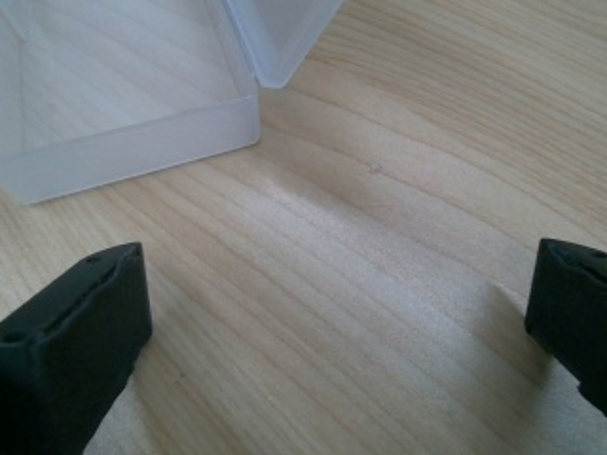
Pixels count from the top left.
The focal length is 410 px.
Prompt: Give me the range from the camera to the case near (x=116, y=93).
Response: Estimated at 0.132 m.

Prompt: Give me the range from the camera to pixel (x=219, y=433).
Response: Estimated at 0.087 m.

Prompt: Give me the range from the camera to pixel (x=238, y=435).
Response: Estimated at 0.087 m.

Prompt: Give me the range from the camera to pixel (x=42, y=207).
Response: Estimated at 0.113 m.

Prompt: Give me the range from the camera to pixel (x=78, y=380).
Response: Estimated at 0.063 m.

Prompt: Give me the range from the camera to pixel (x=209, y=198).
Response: Estimated at 0.114 m.

